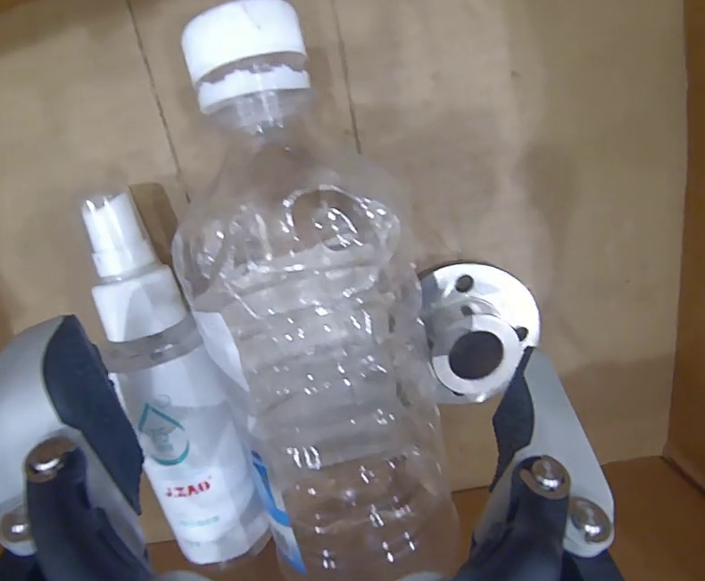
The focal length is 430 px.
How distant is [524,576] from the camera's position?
64 millimetres

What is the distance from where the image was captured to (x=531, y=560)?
0.218 feet

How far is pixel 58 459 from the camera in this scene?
6.9cm

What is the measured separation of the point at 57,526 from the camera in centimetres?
5.9

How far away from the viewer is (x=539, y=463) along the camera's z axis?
0.272ft

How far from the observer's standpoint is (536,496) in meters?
0.077
